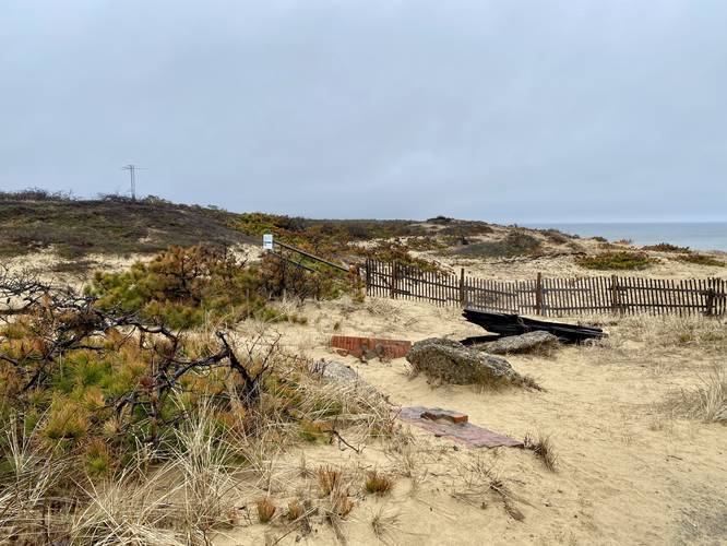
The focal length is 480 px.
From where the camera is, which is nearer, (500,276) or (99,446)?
(99,446)

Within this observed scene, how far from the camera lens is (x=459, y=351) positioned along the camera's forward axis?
6656mm

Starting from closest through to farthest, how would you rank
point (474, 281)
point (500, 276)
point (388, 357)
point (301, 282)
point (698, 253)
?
1. point (388, 357)
2. point (301, 282)
3. point (474, 281)
4. point (500, 276)
5. point (698, 253)

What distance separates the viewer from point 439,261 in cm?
2639

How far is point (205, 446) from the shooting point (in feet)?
10.0

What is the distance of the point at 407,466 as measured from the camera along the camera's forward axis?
3.41m

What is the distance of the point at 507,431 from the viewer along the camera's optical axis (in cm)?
486

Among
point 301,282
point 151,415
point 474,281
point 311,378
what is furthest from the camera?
point 474,281

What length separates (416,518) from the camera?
2.93m

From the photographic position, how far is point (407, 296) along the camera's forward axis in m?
15.1

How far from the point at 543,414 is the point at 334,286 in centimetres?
765

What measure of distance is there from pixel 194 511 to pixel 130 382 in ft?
4.40

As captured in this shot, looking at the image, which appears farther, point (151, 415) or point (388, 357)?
point (388, 357)

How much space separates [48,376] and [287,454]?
6.45 feet

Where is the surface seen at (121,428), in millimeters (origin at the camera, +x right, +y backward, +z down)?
(-1530, -3041, 984)

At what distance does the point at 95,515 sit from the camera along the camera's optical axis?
7.81 ft

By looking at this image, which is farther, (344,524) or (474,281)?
(474,281)

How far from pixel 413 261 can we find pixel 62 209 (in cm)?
1555

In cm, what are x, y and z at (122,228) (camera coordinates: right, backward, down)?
(-904, -1806, -166)

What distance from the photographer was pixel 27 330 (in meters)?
4.50

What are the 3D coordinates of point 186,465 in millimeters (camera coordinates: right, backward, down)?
(-1041, -2822, 1131)

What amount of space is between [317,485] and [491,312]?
773 cm

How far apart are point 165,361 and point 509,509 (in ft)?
8.71
